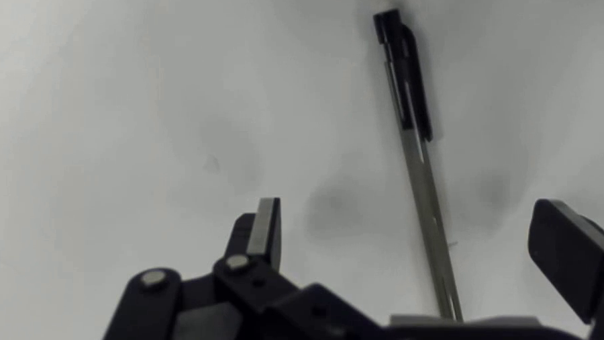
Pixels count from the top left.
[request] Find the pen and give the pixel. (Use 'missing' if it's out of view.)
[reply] <425, 199>
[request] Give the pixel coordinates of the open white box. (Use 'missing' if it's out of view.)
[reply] missing
